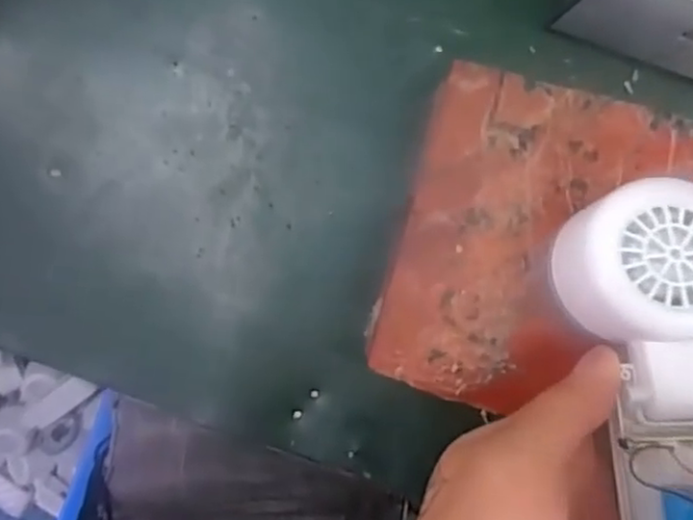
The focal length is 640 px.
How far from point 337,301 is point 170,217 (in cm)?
9.4

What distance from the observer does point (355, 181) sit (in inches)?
12.68

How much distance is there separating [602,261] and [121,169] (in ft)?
0.737

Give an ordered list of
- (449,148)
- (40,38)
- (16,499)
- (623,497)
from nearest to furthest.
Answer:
(623,497)
(449,148)
(40,38)
(16,499)

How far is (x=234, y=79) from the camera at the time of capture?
317mm

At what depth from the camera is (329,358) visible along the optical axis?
32.6 cm

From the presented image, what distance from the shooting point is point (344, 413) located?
1.073 feet

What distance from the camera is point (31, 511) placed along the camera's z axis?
2.901ft

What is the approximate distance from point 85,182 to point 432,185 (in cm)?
17.3

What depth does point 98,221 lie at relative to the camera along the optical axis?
31.7 cm

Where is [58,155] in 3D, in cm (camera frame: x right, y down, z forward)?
(-14.8, -5.4, 31.4)

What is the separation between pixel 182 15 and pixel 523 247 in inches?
7.98

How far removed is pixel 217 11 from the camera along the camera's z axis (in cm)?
31.6

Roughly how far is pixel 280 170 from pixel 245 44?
0.221 ft

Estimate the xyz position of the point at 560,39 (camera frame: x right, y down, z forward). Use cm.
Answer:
(10.7, -11.2, 32.0)

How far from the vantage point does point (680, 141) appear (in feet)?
0.931

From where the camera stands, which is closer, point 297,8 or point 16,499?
point 297,8

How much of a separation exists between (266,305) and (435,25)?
16.5 centimetres

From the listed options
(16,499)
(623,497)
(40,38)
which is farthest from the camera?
(16,499)

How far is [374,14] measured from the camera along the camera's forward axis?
317 mm

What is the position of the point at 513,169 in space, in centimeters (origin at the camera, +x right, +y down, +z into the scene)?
(7.2, -4.2, 28.4)

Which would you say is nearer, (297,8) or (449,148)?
(449,148)

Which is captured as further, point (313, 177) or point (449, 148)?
point (313, 177)
